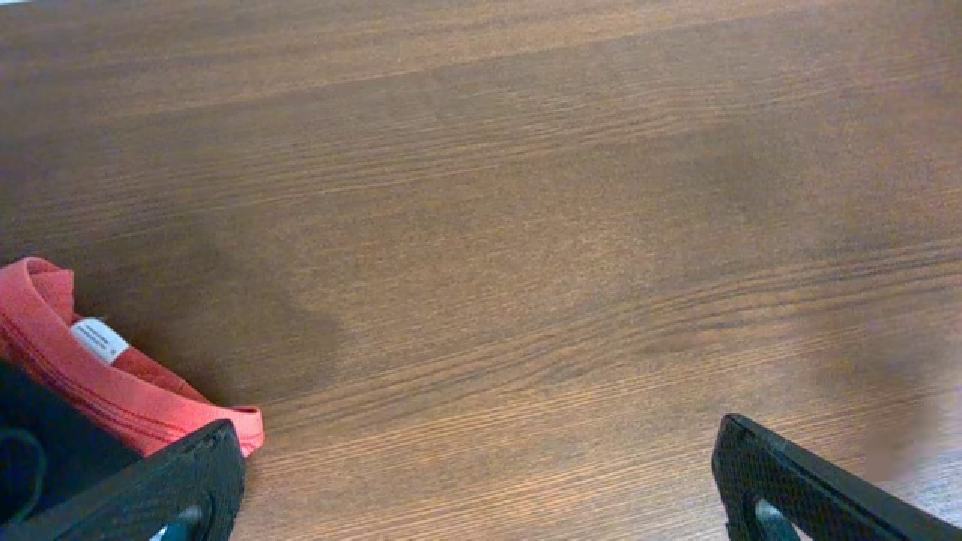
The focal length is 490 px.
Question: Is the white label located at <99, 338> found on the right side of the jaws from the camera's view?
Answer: no

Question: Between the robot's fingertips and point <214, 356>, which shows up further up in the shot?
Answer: point <214, 356>

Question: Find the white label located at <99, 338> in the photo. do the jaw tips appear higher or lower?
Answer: lower

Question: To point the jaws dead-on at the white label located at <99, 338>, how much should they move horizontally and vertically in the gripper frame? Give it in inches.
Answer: left: 8.0 in, down: 2.8 in

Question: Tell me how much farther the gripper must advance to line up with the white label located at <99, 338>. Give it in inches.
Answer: about 5.6 in

